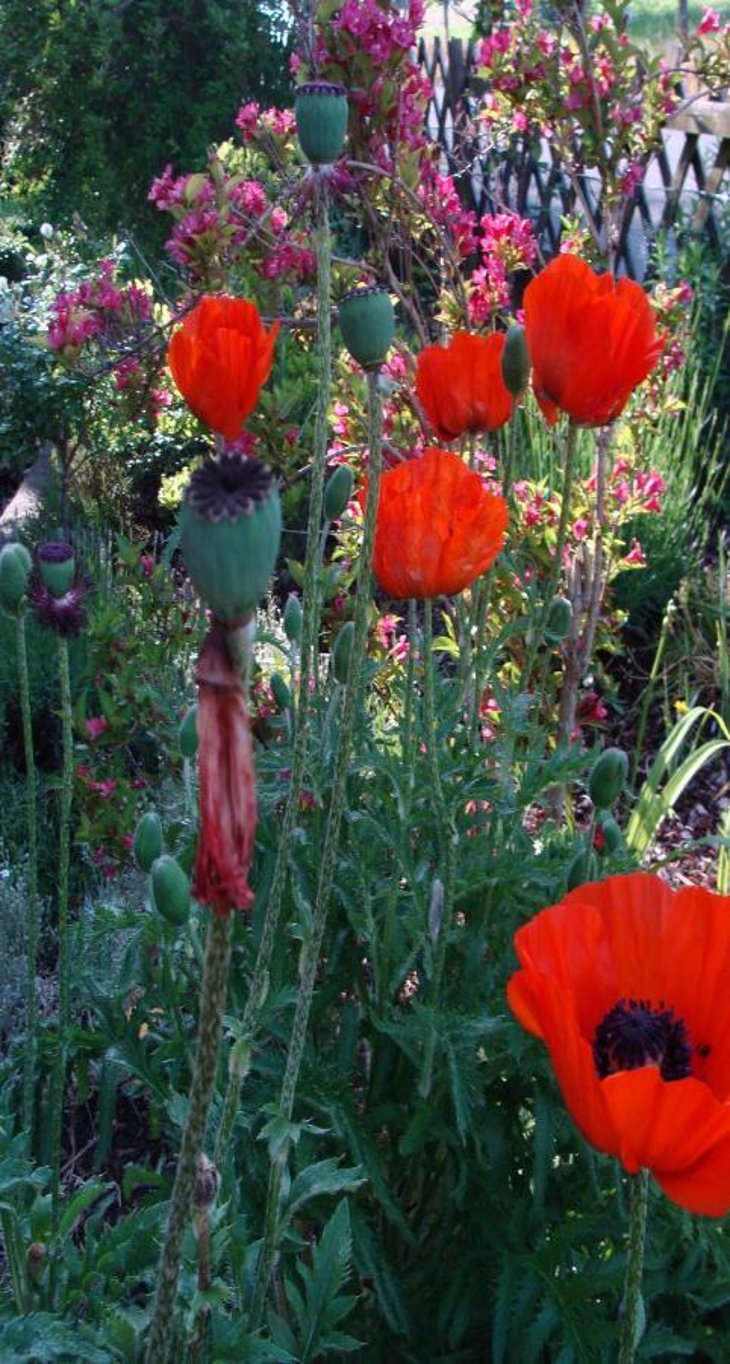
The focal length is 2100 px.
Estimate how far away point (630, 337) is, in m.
0.85
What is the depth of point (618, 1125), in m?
0.56
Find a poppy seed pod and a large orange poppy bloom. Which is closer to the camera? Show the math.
Poppy seed pod: at (230, 534), depth ≈ 46.4 cm
Large orange poppy bloom: at (586, 341), depth ≈ 84.9 cm
Depths: 46.4 < 84.9
Closer: poppy seed pod
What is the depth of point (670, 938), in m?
0.64
